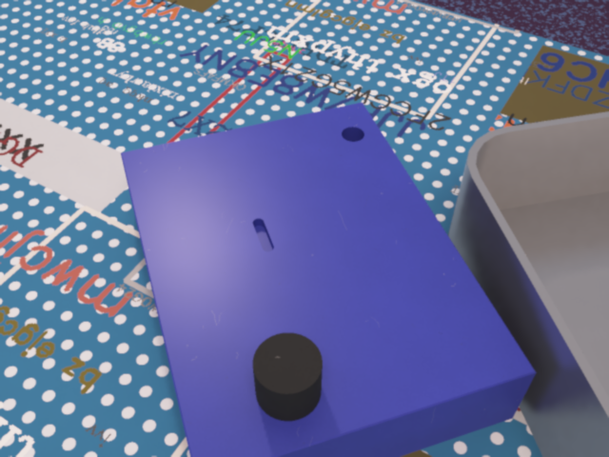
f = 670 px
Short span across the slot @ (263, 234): 5 millimeters
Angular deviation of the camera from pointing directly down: 42°
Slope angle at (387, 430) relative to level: 90°
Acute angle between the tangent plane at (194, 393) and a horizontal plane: 0°
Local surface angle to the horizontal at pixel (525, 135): 90°
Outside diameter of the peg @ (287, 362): 22 millimeters
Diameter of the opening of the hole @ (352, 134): 11 millimeters
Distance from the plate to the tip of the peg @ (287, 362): 18 millimeters
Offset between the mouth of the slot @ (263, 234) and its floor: 4 millimeters
